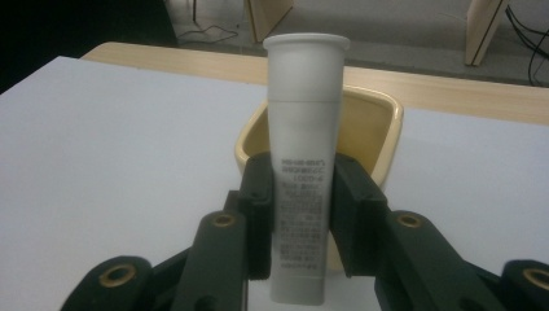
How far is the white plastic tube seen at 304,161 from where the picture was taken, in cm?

8.4

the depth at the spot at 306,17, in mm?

1904

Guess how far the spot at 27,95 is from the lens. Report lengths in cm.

43.9

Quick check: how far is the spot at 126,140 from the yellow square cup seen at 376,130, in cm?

29.5

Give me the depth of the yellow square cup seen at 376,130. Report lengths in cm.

18.8

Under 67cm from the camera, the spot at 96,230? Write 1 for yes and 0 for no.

1

